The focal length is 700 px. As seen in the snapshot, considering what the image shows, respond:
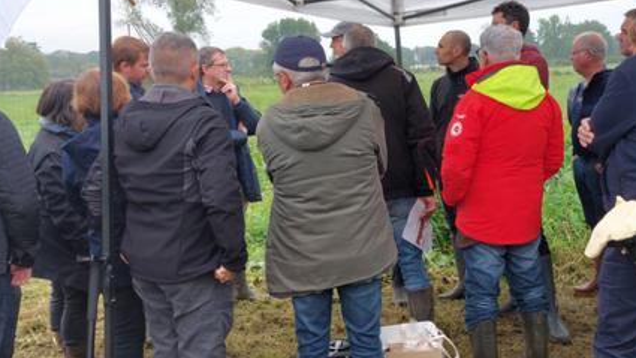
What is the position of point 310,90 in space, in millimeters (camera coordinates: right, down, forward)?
(-27, -353, 2786)

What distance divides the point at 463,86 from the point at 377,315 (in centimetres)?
185

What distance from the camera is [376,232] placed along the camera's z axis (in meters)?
2.86

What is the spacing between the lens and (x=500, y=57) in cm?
318

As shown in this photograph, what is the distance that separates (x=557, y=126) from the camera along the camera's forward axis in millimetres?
3419

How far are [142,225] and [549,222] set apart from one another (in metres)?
4.68

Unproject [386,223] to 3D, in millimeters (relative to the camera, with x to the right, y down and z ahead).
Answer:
(293, 188, 2932)

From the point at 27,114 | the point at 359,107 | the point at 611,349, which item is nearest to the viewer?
the point at 611,349

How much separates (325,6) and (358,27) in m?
1.67

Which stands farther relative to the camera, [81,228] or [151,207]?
[81,228]

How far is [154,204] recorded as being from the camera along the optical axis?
288cm

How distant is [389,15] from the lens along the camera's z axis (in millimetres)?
5964

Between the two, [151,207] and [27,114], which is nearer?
[151,207]

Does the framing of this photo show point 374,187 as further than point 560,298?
No

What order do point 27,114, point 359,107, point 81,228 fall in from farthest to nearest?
point 27,114 → point 81,228 → point 359,107

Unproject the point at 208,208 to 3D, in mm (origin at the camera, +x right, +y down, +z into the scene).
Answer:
(-412, 112, 2750)

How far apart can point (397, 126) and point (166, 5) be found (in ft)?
94.1

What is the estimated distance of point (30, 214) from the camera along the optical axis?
291cm

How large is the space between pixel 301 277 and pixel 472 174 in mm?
1013

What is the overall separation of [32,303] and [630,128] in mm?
5389

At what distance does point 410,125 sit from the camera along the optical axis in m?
3.89

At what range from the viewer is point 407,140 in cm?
390

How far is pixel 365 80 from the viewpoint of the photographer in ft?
12.5
